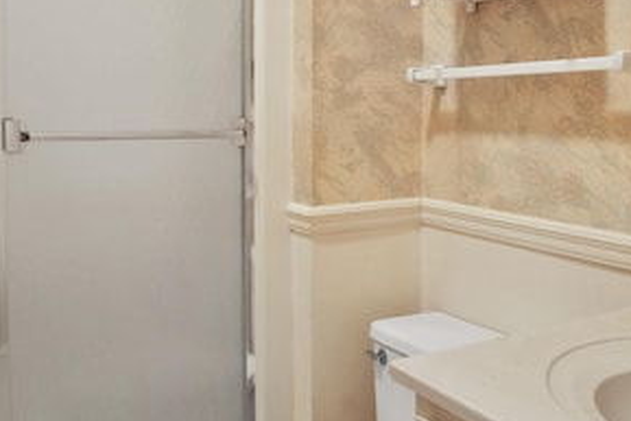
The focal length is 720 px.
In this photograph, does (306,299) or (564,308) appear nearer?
(564,308)

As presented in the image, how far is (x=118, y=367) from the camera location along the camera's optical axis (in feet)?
5.70

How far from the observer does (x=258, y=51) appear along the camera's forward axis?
1.64 metres

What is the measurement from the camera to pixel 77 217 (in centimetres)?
165

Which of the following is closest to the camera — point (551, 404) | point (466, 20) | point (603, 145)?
point (551, 404)

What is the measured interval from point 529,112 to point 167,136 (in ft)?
2.68

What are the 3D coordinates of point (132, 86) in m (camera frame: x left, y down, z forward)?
(0.40, -0.28, 1.64)

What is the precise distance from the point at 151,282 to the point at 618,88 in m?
1.11

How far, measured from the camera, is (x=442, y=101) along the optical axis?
1.64 meters

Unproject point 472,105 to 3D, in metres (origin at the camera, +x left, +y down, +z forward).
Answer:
(-0.35, -0.23, 1.55)

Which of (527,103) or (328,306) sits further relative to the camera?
(328,306)

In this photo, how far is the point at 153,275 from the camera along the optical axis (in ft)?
5.67

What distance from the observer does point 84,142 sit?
1.62 meters

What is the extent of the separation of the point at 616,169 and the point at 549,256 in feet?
0.78

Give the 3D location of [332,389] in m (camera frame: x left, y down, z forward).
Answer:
(-0.05, 0.40, 1.72)

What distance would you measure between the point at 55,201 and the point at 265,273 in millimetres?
477

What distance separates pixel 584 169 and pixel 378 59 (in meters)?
0.57

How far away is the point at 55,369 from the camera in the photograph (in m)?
1.69

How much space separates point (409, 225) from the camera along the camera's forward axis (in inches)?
68.3

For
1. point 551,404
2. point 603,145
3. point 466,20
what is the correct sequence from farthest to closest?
point 466,20, point 603,145, point 551,404

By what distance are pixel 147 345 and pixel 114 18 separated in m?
0.74

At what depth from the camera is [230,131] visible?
1722mm

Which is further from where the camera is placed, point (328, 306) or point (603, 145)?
point (328, 306)
